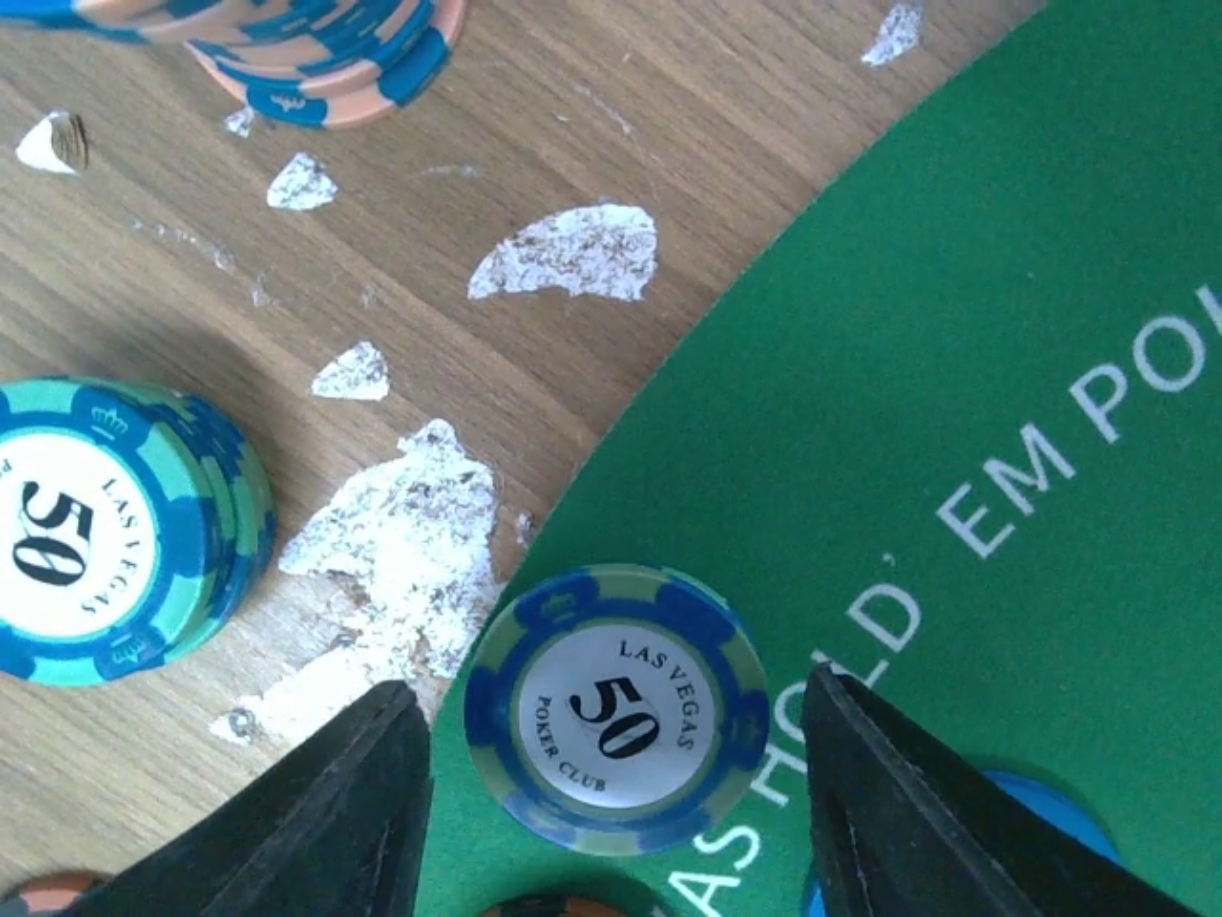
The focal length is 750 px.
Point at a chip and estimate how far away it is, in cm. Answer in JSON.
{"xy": [617, 698], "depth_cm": 9.4}
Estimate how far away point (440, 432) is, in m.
0.11
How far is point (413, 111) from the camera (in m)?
0.10
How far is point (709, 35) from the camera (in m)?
0.10
